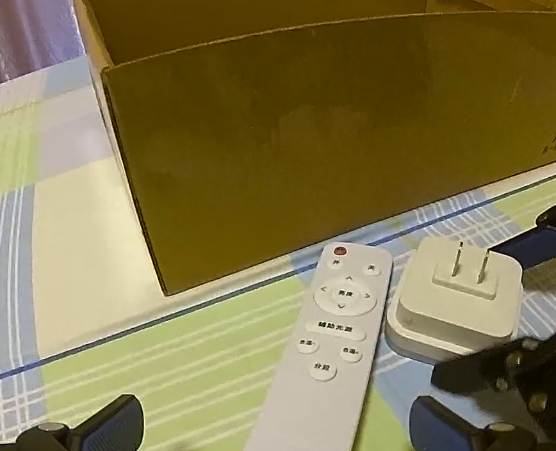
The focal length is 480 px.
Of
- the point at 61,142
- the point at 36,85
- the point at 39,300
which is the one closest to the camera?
the point at 39,300

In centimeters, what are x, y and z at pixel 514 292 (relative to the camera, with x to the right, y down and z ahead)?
(11.2, 2.9, 20.6)

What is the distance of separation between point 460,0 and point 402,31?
0.260 m

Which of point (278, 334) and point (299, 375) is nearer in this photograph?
point (299, 375)

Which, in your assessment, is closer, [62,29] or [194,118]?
[194,118]

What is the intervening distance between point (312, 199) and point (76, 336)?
144mm

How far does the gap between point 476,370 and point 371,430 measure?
0.168 feet

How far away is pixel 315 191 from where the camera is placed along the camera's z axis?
0.247 meters

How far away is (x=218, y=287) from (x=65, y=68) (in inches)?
16.80

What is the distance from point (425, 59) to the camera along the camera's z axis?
0.219 metres

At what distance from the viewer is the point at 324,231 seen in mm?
270

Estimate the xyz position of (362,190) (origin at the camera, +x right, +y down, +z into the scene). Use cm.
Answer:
(4.6, -2.0, 26.2)

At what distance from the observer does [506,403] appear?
189 millimetres

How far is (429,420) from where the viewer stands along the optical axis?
0.118 metres

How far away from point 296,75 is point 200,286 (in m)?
0.123

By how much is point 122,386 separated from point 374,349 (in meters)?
0.118

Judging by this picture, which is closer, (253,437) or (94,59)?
(253,437)

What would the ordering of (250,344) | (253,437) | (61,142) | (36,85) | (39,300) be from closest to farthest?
(253,437) → (250,344) → (39,300) → (61,142) → (36,85)

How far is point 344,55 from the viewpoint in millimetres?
200

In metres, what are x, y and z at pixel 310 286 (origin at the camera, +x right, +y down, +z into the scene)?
(0.016, 0.031, 0.239)

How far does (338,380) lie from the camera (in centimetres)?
18.7

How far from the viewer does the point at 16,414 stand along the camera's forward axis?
0.195m

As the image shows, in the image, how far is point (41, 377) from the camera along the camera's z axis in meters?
0.212
